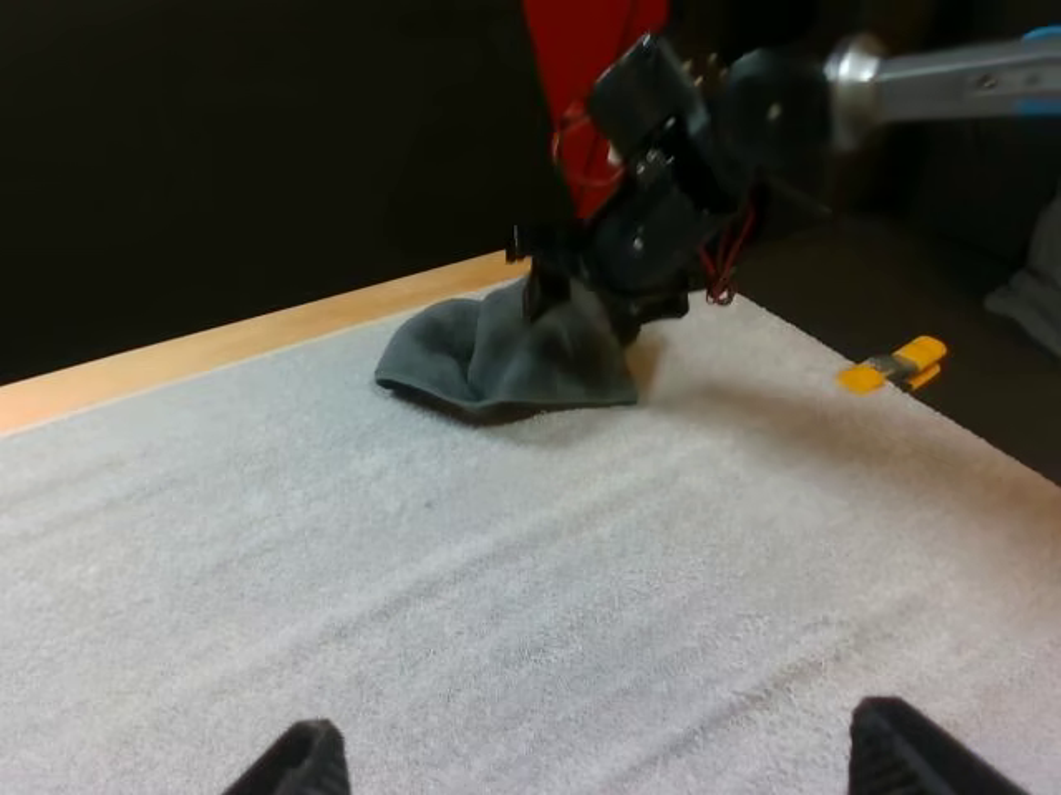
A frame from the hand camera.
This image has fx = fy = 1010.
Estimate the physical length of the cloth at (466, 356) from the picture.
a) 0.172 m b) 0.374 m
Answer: a
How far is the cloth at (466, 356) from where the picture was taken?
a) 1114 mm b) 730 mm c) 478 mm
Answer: b
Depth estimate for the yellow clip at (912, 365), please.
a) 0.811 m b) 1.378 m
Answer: a
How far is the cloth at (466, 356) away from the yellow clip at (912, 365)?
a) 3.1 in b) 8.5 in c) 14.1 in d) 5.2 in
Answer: c
